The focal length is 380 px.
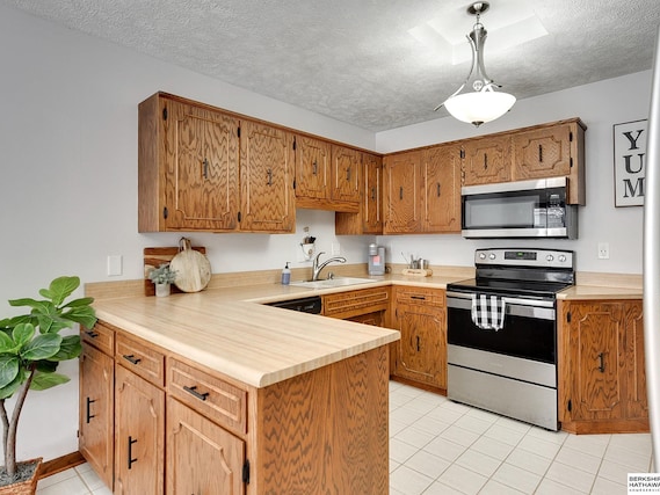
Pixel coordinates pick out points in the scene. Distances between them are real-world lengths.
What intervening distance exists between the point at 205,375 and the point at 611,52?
299 cm

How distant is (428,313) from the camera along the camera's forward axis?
3082 millimetres

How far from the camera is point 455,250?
11.8ft

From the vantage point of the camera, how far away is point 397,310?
3.28m

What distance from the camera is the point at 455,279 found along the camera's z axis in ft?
10.9

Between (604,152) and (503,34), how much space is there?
1298 mm

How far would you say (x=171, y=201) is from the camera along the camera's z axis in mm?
2283

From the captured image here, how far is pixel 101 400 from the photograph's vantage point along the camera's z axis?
6.21 ft

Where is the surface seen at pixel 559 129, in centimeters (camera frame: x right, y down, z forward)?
(170, -87, 273)

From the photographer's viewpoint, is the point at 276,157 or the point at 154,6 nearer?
the point at 154,6

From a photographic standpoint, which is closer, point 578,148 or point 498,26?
point 498,26

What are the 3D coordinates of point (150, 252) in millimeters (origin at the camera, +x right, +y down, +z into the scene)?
(-1168, 31, 2476)

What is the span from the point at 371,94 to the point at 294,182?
0.99 meters

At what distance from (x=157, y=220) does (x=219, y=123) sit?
0.77 metres

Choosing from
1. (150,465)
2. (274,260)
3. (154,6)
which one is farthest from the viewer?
(274,260)

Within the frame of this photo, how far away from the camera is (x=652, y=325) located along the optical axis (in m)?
0.63

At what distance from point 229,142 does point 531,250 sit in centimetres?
250

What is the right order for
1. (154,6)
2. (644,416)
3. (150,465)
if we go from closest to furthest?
(150,465), (154,6), (644,416)

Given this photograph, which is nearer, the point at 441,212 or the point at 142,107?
the point at 142,107

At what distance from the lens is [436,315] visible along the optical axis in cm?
303

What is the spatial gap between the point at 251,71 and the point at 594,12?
2091mm

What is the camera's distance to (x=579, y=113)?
2911 mm

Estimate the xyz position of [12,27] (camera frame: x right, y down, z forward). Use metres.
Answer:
(-1.67, -1.16, 2.02)
